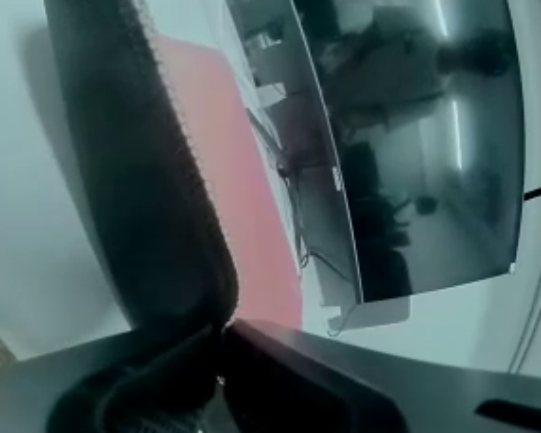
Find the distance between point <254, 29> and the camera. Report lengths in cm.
about 80.0 centimeters
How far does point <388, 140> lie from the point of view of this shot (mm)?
about 475 millimeters
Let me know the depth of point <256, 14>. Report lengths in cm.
about 78.0 centimeters
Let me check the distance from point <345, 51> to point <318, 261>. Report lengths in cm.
about 51.0 centimeters
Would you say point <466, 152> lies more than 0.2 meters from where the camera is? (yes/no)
yes
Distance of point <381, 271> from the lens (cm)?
about 60.8 centimeters
